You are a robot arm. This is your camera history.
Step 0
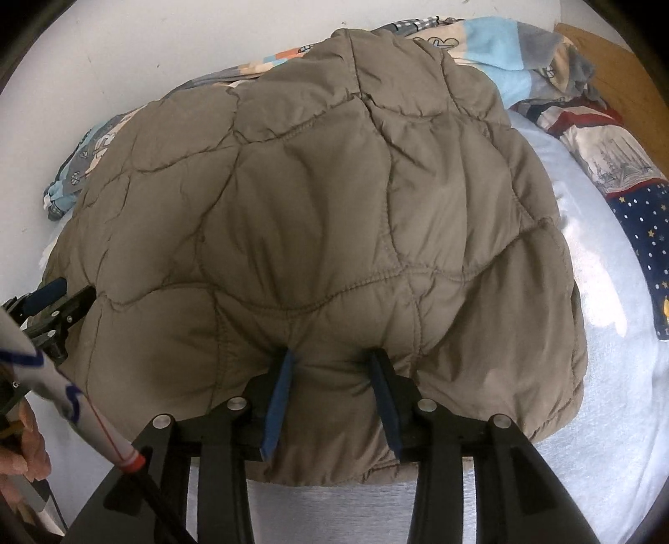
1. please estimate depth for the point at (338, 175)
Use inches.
around 4.2 inches
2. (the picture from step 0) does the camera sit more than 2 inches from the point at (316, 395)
yes
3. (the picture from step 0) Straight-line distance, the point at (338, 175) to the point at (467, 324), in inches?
around 3.5 inches
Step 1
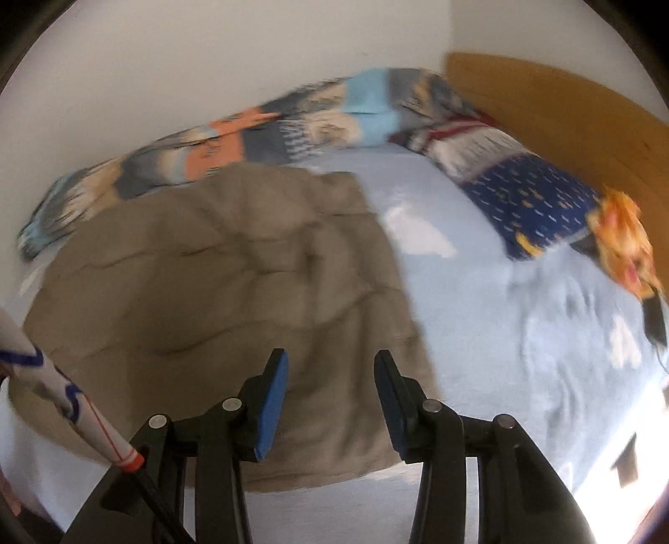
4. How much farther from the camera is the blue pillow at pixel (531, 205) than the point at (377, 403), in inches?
around 7.7 inches
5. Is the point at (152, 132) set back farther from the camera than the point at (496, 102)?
yes
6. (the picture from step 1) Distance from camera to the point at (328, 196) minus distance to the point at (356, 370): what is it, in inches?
around 3.3 inches
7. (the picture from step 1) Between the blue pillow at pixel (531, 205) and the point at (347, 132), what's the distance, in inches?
around 18.4 inches
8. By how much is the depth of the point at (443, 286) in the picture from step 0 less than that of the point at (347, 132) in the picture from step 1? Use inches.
18.2 inches
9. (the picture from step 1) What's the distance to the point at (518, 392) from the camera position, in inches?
around 7.5 inches
